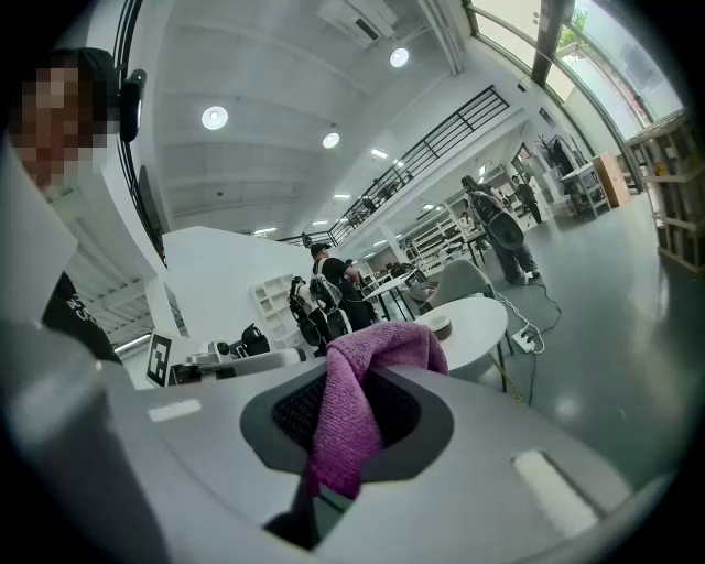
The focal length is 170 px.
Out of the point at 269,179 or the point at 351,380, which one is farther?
the point at 269,179

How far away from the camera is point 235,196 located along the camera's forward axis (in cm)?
453.2

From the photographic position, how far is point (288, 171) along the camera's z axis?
4625 millimetres

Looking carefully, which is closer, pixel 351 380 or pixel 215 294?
pixel 351 380

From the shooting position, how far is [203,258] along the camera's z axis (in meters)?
2.675

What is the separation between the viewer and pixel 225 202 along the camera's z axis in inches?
176.98

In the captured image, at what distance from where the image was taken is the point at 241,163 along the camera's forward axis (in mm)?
3694

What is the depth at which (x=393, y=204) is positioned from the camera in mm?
4854

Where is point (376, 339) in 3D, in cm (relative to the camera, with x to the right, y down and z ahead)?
(1.4, 3.9, 9.7)

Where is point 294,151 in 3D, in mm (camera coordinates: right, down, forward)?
(-1690, -3647, 4078)

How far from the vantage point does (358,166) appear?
4.973 metres

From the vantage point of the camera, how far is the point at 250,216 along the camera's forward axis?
18.312 ft

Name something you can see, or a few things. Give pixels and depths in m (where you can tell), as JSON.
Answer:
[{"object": "cloth", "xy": [353, 408], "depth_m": 0.072}, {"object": "mug", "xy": [438, 325]}]

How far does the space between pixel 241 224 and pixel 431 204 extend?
270.60 inches

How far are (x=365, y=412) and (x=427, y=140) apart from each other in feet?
18.856

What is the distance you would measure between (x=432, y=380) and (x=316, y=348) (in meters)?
3.396

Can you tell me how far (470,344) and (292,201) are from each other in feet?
21.956

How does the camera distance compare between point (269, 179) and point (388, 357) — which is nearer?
point (388, 357)
